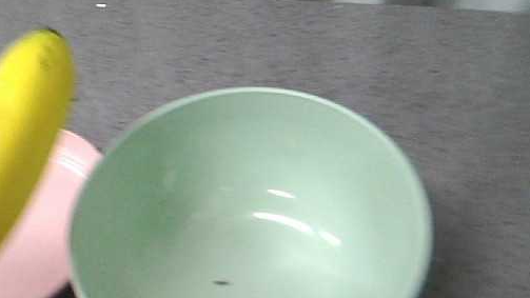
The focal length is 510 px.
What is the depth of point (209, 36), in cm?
53.9
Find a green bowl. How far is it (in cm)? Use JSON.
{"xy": [250, 218], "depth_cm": 37.5}
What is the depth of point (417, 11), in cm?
51.0
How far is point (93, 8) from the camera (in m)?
0.608
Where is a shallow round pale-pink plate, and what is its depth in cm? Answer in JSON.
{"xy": [25, 273], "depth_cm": 39.3}
